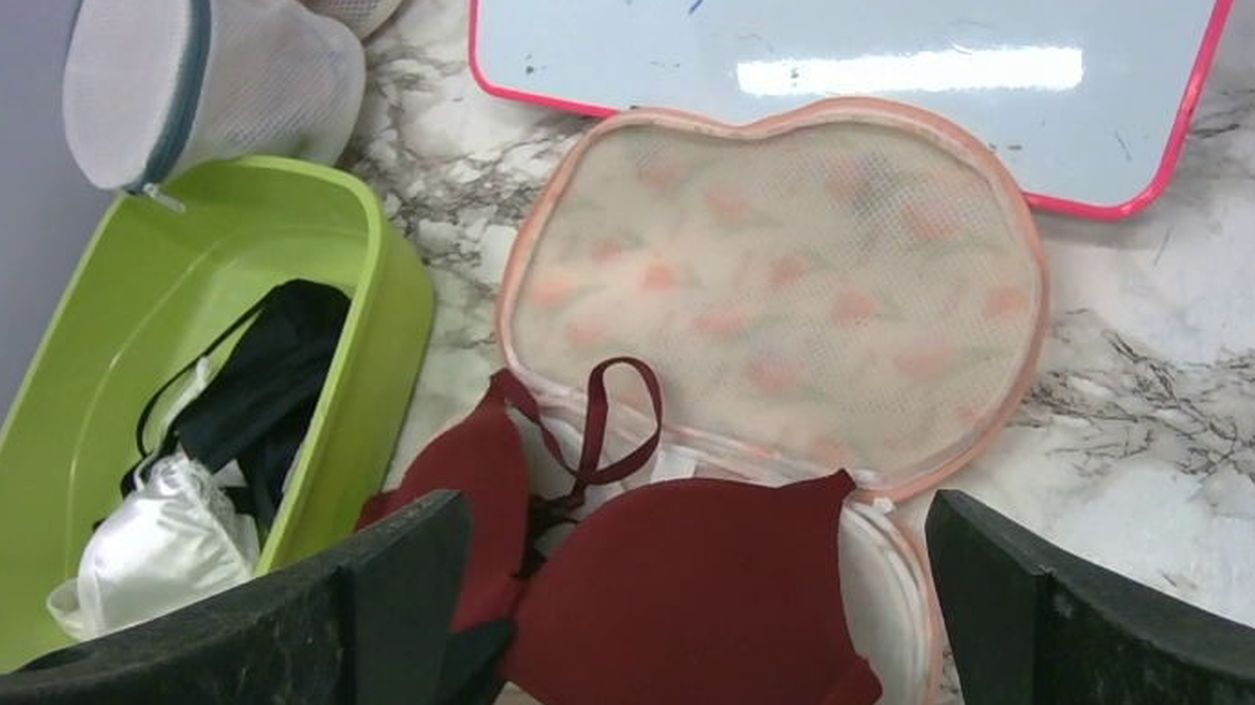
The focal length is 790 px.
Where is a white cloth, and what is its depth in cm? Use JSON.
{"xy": [172, 552], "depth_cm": 47.0}
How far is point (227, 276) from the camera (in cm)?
59.8
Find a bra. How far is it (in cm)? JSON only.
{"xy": [682, 643], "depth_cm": 32.7}
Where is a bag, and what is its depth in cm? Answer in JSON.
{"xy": [209, 73], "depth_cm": 47.0}
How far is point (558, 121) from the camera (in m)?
0.525
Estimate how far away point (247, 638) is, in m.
0.081
